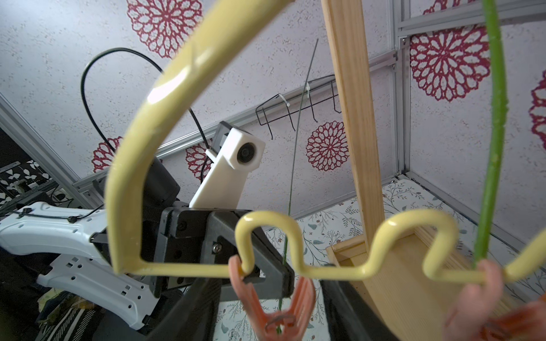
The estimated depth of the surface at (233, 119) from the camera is 56 centimetres.
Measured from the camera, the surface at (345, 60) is 28 centimetres away.
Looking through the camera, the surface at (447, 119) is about 49 centimetres away.
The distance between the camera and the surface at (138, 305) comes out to 38 centimetres.
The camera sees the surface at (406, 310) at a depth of 37 centimetres.
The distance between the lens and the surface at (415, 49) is 51 centimetres.
